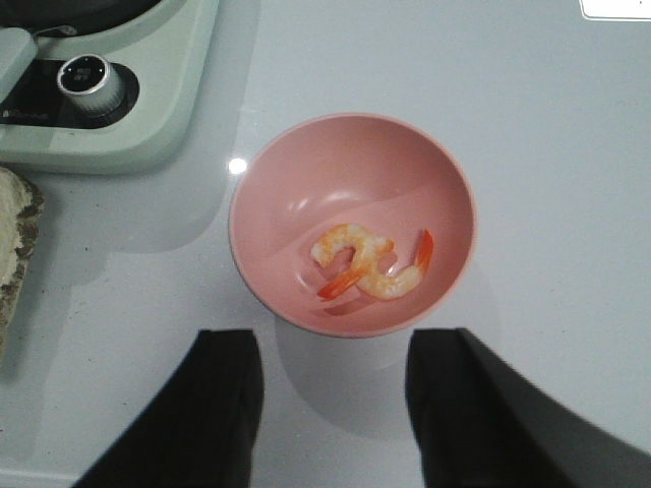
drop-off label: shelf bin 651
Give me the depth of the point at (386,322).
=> 258 millimetres from the camera.
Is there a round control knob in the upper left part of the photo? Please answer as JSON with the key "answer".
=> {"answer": "yes"}
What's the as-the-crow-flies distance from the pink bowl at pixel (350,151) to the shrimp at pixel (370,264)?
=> My estimate is 72 millimetres.
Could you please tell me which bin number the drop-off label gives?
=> Bin 651
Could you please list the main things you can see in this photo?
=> Bowl, shrimp, appliance with a knob, brown-edged pale object, gripper fingers
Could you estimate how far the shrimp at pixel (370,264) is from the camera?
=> Maybe 298 millimetres.
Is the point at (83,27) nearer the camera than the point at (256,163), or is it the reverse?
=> The point at (256,163) is the nearer one.
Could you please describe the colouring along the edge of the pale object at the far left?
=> Mottled brown
